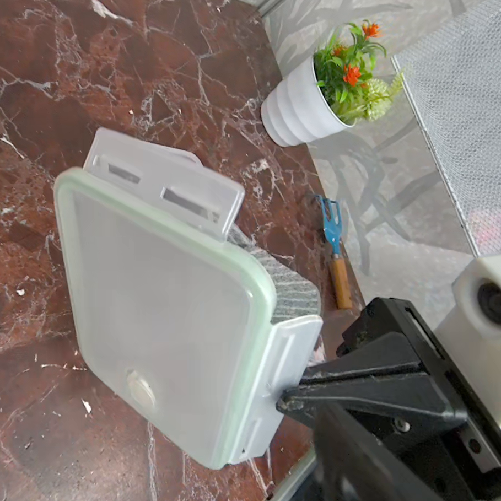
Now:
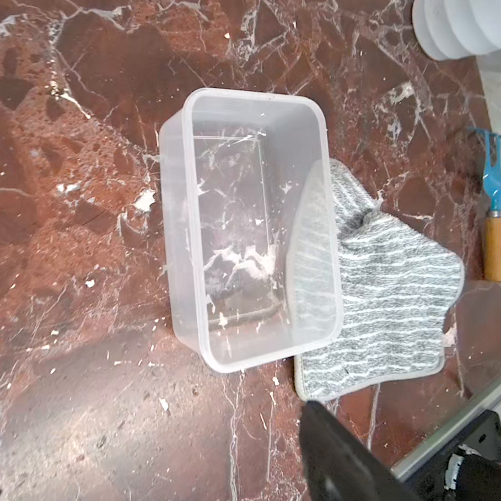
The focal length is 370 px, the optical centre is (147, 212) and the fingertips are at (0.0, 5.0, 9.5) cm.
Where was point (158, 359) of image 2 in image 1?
[81, 363]
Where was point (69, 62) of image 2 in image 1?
[8, 115]
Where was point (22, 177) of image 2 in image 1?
out of view
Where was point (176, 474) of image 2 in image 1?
[98, 477]
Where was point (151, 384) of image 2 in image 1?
[75, 387]
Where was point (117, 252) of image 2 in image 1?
[45, 266]
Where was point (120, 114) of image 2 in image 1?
[49, 158]
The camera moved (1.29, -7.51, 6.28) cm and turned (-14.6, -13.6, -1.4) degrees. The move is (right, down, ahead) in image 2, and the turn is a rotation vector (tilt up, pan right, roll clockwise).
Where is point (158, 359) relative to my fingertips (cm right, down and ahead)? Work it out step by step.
In image 1: (81, 363)
Lens distortion: small
Corrected for the turn = (81, 363) rotated by (14.6, 13.6, 1.4) degrees = (169, 259)
Shift in y = 259 - 359 = -100 px
Pixels from centre = 259 - 212 = 47 px
Depth = (focal length * move down - pixels from centre * move ahead) / shift = (370 * (-7.51) - 47 * 6.28) / (-100) = (-2778.7 - 295.16) / (-100) = -3073.86 / (-100) = 30.7 cm
Right of the camera: about 0.9 cm
Down from the camera: about 11.4 cm
From the fingertips = (right, down, depth) - fingertips = (0.9, 11.4, 30.7) - (0.0, 5.0, 9.5) = (0.9, 6.4, 21.2) cm
Between the fingers? no
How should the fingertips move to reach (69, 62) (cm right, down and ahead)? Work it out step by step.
In image 1: (8, 115)
Lens distortion: small
Corrected for the turn = (8, 115) rotated by (14.6, 13.6, 1.4) degrees = (97, 11)
Shift in y = 11 - 62 = -51 px
Pixels from centre = 11 - 212 = -201 px
Depth = (focal length * move down - pixels from centre * move ahead) / shift = (370 * (-7.51) - (-201) * 6.28) / (-51) = (-2778.7 - (-1262.28)) / (-51) = -1516.42 / (-51) = 29.7 cm
Right of the camera: about -6.3 cm
Down from the camera: about -11.4 cm
From the fingertips = (right, down, depth) - fingertips = (-6.3, -11.4, 29.7) - (0.0, 5.0, 9.5) = (-6.3, -16.4, 20.2) cm
Between the fingers? no
